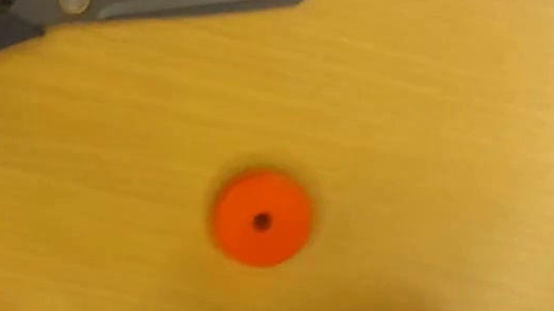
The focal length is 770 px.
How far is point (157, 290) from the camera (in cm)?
31.1
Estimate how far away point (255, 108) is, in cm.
28.7
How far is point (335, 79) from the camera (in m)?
0.28
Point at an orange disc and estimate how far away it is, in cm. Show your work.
Location: (264, 210)
Endpoints: (212, 218), (311, 218)
Apparent size = 311 - 212 = 99 px
True size ≈ 3.7 cm
Depth = focal length × true size / apparent size = 770 × 3.7 / 99 = 28.8 cm
